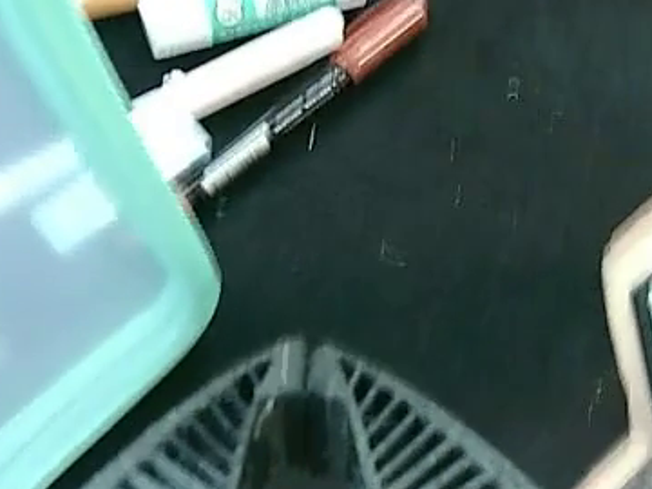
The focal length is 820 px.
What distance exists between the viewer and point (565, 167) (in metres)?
0.331

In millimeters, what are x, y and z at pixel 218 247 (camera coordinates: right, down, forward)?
(-49, 1, 384)

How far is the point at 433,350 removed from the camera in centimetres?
32.3

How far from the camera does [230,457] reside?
0.356ft

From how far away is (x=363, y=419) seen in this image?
115 mm

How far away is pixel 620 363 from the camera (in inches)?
11.58

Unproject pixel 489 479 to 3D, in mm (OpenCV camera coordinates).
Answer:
(20, 28, 98)

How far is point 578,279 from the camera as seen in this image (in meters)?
0.311

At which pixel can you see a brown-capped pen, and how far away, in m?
(319, 86), 0.393 m

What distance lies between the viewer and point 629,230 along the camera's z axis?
0.312 m

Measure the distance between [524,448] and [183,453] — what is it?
213 millimetres

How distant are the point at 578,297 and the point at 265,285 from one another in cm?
13.5

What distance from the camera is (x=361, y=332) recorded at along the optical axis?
33.7 centimetres

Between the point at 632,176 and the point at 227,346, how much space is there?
0.601 ft

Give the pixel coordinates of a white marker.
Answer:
[236, 73]
